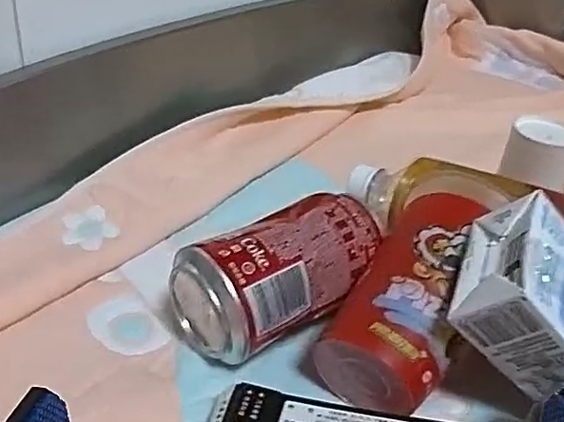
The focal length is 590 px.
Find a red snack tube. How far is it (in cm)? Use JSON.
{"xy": [391, 318], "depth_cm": 25.4}
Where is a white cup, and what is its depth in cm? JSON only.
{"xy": [538, 152], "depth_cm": 35.9}
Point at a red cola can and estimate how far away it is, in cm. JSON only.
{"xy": [277, 276], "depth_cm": 28.0}
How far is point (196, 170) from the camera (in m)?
0.451
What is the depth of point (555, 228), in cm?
24.4
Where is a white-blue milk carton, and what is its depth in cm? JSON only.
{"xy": [543, 304], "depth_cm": 21.8}
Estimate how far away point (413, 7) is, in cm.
70.0
